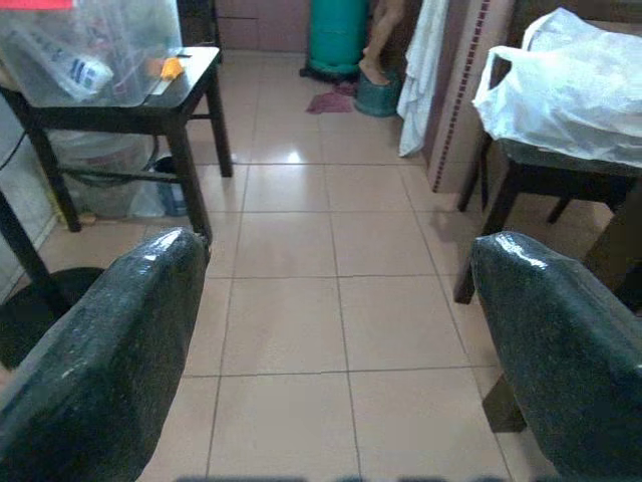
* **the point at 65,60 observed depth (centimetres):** 80
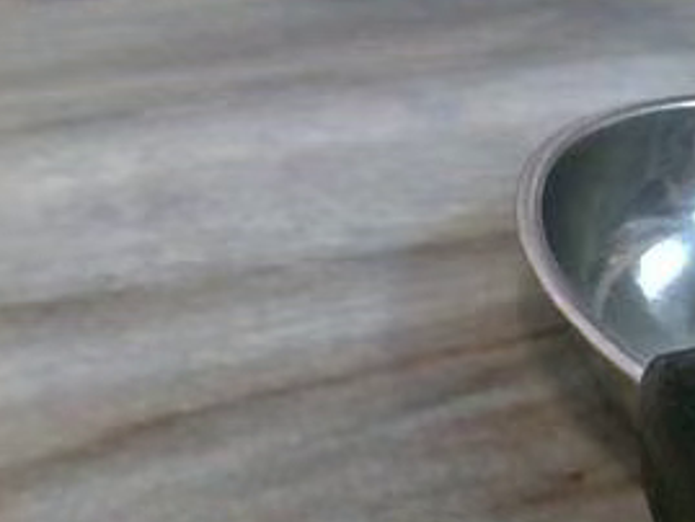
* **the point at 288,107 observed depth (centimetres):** 32
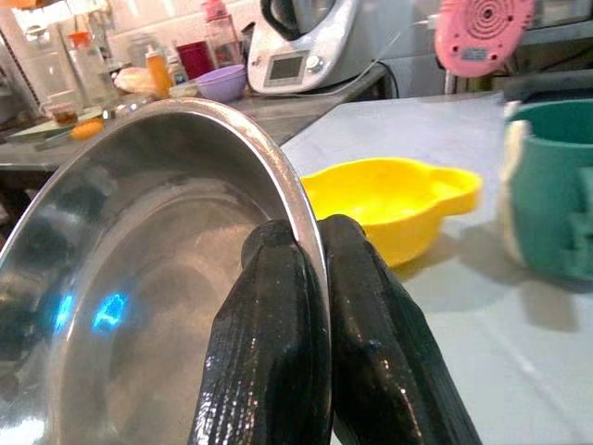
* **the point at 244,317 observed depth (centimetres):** 6
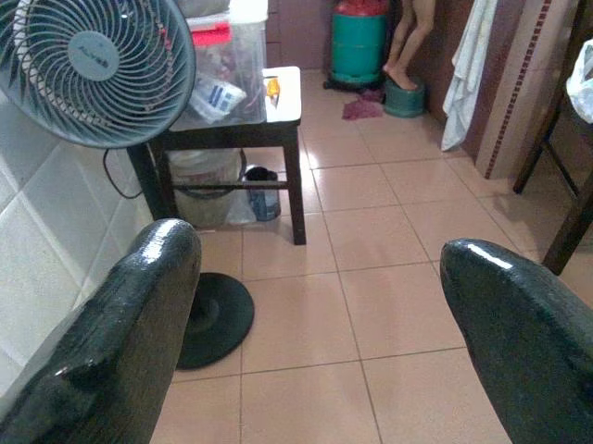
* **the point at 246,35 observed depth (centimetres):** 75
